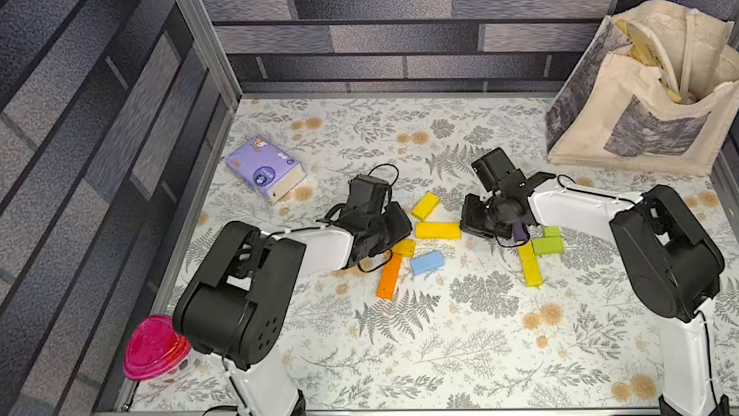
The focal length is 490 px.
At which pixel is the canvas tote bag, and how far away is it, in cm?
(647, 85), 88.9 cm
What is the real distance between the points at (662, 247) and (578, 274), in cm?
41.5
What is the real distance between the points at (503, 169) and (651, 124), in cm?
30.6
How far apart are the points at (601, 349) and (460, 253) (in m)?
0.303
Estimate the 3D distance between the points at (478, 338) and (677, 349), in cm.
35.7
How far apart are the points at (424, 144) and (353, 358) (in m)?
0.491
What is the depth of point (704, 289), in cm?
56.2
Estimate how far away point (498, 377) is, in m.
0.819
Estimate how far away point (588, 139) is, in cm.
104.2
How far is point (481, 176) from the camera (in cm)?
84.1
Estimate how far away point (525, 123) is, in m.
1.184
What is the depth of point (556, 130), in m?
1.126
